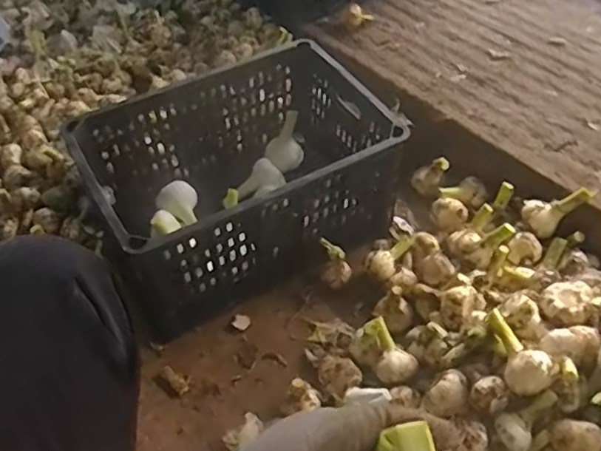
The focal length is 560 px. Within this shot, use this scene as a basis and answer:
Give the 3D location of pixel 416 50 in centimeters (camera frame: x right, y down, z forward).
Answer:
(25.7, -38.8, 125.2)

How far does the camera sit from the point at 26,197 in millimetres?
1049

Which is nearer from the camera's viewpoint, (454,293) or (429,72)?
(454,293)

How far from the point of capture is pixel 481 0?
143.4 centimetres

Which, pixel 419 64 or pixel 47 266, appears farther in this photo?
pixel 419 64

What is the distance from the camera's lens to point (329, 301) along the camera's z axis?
3.026 feet

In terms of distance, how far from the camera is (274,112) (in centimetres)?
109.9

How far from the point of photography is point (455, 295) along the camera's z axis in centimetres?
80.2

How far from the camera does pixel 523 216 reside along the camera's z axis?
0.957m

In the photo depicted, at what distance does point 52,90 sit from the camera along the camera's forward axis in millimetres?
1292

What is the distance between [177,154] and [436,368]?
60.0cm

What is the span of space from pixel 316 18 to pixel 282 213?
2.261 feet

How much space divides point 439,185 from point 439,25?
50.4 cm

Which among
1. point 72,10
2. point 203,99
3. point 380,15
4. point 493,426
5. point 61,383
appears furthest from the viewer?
point 72,10

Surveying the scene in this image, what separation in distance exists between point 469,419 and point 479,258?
280 millimetres

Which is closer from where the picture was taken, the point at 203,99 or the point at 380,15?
the point at 203,99

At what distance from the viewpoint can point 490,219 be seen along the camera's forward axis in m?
0.993

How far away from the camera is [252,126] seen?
1097mm

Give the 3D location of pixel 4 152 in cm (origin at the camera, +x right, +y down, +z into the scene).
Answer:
(-60.3, -14.8, 115.1)

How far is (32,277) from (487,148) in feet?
2.743

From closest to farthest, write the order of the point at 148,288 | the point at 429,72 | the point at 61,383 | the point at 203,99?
the point at 61,383, the point at 148,288, the point at 203,99, the point at 429,72

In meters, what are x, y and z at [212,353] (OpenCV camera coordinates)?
(-0.134, 0.195, 0.861)

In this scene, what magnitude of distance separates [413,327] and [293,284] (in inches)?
8.66
